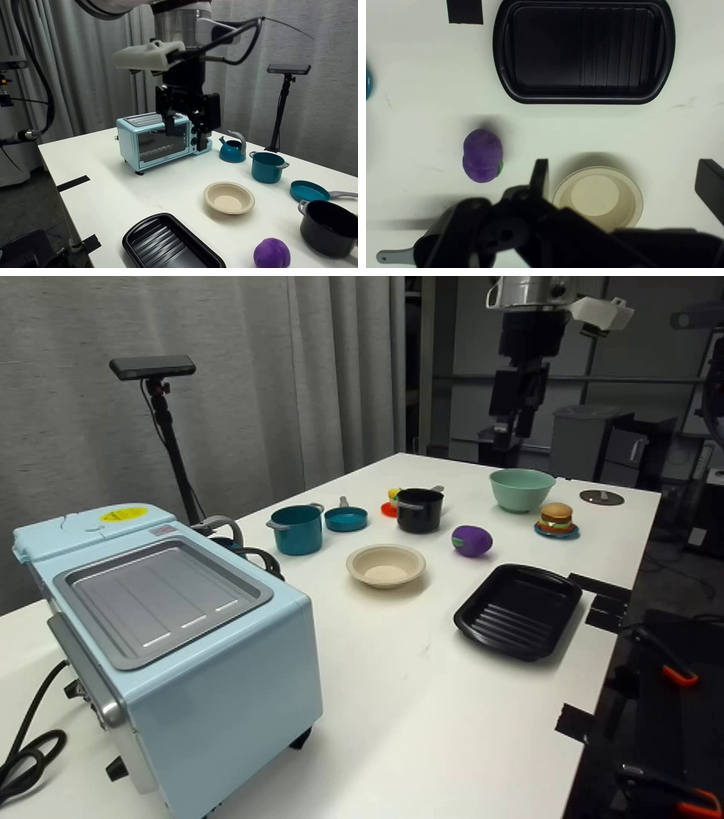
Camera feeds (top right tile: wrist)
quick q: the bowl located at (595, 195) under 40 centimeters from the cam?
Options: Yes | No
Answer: No
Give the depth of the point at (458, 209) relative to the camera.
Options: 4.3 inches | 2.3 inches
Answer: 4.3 inches
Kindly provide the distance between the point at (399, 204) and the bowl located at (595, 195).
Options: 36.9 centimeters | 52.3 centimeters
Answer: 36.9 centimeters
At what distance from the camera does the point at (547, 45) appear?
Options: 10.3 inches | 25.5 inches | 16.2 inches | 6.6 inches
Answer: 16.2 inches
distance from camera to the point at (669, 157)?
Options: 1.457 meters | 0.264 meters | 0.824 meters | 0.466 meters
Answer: 0.466 meters
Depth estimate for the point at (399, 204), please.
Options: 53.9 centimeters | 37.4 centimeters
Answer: 53.9 centimeters
